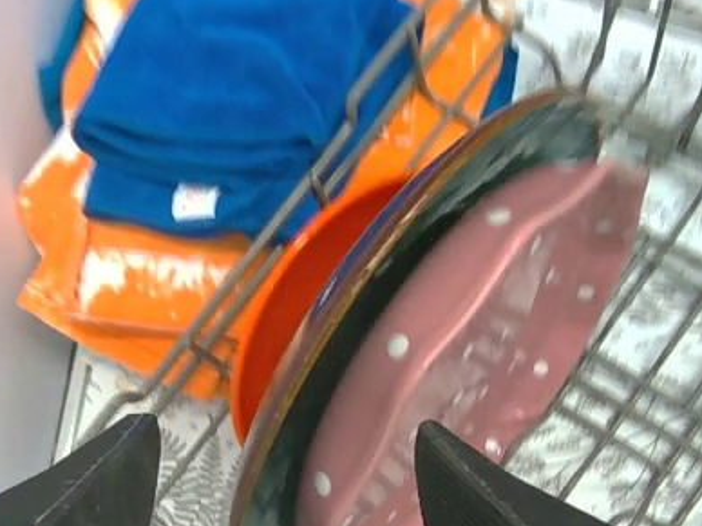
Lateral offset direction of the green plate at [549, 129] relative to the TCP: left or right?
Right.
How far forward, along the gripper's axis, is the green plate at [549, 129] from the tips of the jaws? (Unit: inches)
4.3 inches.
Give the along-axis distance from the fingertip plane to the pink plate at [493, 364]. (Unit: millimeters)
103 millimeters.
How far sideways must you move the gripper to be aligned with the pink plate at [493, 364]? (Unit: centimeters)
Right by 8.6 centimeters.
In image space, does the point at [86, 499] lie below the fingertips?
Yes.
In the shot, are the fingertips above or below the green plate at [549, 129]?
Below.
